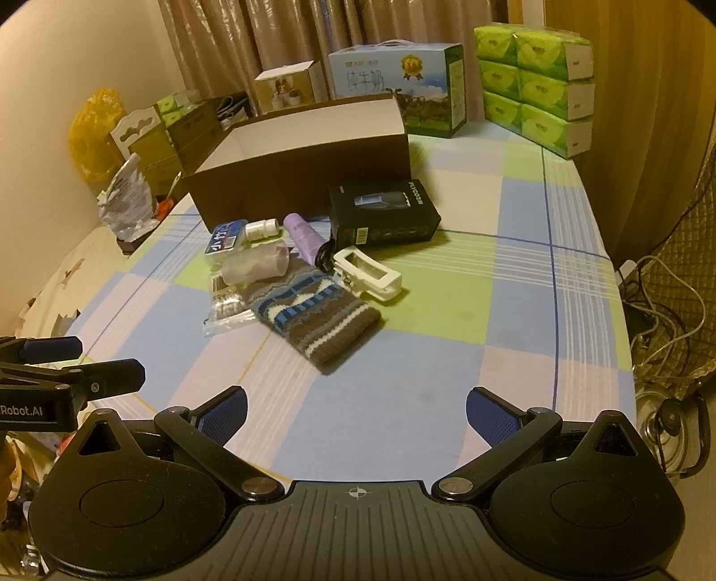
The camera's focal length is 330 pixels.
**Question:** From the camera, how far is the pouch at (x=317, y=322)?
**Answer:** approximately 32.3 cm

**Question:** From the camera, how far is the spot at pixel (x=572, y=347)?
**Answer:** approximately 27.8 cm

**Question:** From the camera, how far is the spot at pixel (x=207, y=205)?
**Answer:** approximately 46.7 cm

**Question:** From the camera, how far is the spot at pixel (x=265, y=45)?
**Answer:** approximately 125.1 cm

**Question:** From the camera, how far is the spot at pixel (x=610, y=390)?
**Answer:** approximately 23.9 cm

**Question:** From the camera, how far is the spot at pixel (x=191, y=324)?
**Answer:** approximately 38.3 cm

